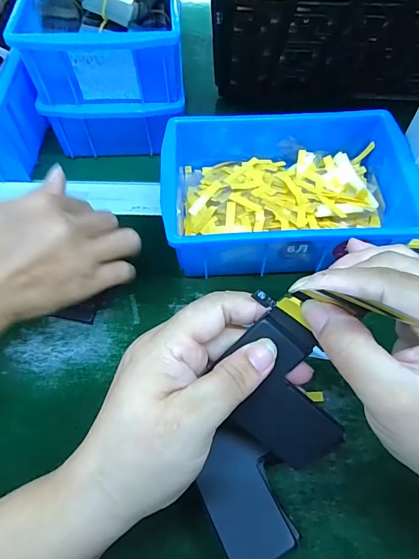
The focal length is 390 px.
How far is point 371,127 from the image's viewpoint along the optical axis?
13.73 inches

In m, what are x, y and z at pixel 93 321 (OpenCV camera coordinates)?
(-0.092, 0.034, 0.312)

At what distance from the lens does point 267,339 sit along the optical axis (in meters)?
0.186

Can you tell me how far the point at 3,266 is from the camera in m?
0.235

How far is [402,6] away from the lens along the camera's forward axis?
290 millimetres

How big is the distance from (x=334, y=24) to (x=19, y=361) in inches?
14.32

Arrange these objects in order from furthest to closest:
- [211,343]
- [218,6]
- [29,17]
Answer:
1. [29,17]
2. [218,6]
3. [211,343]

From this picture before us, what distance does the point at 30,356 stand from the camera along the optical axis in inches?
11.81

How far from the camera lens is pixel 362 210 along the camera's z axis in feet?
1.084

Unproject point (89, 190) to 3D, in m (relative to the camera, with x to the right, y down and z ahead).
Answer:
(-0.116, -0.085, 0.382)

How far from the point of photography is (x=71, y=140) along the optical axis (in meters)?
0.391

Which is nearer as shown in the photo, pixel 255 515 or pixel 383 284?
pixel 383 284

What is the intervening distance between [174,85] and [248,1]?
0.293ft

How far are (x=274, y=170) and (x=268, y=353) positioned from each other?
231mm

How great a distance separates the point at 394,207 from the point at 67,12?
33.5 centimetres

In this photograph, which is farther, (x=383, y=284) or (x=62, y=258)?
(x=62, y=258)

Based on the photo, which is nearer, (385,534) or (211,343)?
(211,343)

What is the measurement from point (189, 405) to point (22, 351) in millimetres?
194

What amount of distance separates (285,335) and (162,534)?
155mm

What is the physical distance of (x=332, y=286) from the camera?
0.164 metres

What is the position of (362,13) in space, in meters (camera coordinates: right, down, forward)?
(0.118, -0.204, 0.297)

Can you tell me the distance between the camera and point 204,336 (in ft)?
0.591

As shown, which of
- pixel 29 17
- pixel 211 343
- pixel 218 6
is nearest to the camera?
pixel 211 343
